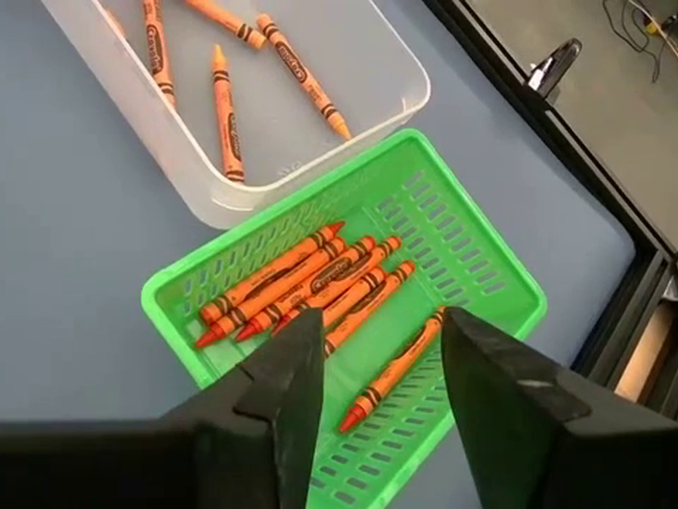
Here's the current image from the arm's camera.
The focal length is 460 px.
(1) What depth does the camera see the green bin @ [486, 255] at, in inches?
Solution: around 9.2 in
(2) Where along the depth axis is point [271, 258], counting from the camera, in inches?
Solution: around 8.9 in
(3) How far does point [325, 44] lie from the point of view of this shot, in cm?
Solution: around 27.1 cm
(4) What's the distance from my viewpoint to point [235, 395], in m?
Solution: around 0.064 m
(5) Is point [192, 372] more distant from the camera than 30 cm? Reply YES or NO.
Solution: NO
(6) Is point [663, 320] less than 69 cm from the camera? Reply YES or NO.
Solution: YES
